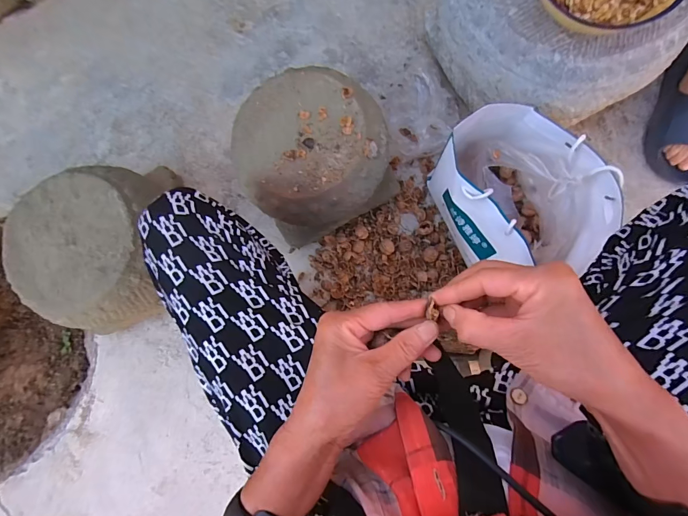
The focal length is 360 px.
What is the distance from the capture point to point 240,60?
2.544ft

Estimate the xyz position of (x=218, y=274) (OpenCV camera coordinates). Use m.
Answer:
(-0.135, 0.018, 0.387)

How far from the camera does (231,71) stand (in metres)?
0.777

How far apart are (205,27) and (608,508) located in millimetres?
994

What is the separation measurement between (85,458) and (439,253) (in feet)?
2.668

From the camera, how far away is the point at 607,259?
1.404 ft

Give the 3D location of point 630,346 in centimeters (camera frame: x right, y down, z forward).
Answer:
(25.9, 7.9, 32.5)

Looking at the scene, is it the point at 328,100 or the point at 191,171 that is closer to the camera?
the point at 328,100

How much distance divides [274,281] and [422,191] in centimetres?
41.5

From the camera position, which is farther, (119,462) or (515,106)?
(119,462)

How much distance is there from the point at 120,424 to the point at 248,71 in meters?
0.772

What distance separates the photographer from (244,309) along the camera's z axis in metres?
0.378

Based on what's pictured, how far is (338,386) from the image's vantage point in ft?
0.767

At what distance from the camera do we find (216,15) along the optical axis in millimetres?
788

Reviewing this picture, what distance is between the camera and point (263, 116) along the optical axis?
22.15 inches

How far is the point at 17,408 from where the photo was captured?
2.596 ft

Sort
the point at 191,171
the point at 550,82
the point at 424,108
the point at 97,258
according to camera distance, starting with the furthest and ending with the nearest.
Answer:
the point at 191,171 > the point at 424,108 > the point at 97,258 > the point at 550,82

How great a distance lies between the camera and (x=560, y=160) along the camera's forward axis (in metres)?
0.539

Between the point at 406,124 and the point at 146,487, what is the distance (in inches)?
34.60

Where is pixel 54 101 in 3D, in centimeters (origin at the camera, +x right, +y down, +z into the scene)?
(-66.1, -35.7, 82.3)

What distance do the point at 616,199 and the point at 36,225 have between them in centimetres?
89.1

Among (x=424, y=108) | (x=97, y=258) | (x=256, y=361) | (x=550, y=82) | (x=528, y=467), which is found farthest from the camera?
(x=424, y=108)

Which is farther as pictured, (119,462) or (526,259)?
(119,462)
